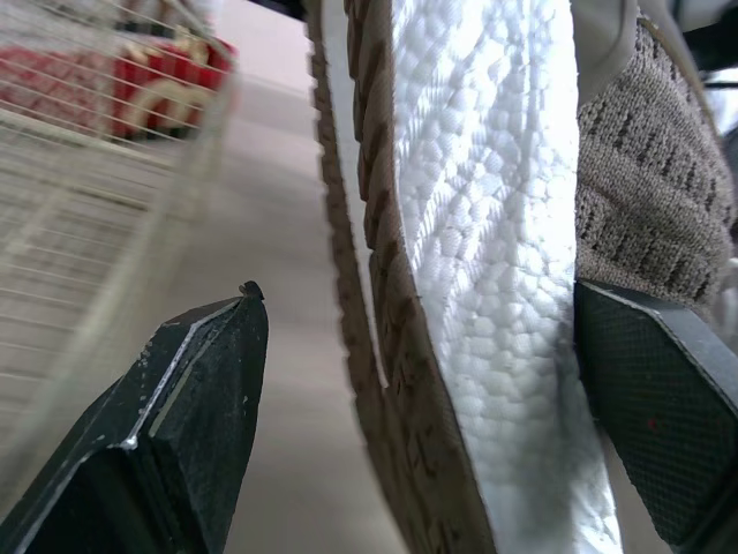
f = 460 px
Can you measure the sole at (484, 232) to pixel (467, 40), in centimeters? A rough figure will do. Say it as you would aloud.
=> four centimetres
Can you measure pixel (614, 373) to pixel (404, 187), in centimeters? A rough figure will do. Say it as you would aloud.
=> five centimetres
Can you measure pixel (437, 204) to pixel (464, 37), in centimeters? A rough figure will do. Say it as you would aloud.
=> three centimetres
